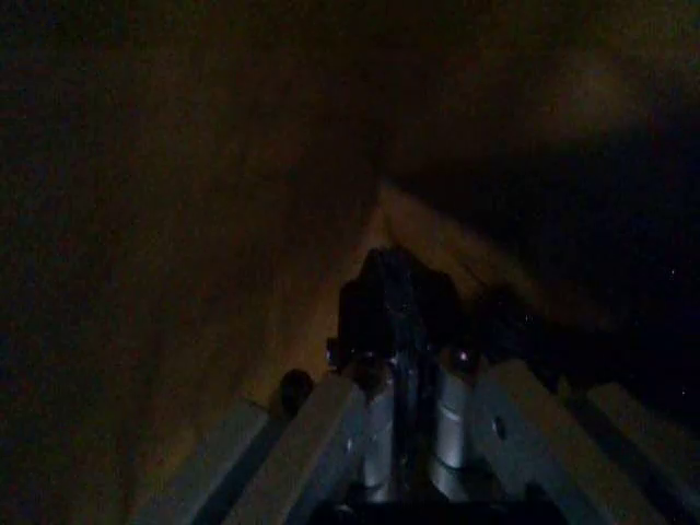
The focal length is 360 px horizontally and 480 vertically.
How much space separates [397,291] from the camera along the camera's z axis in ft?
0.381
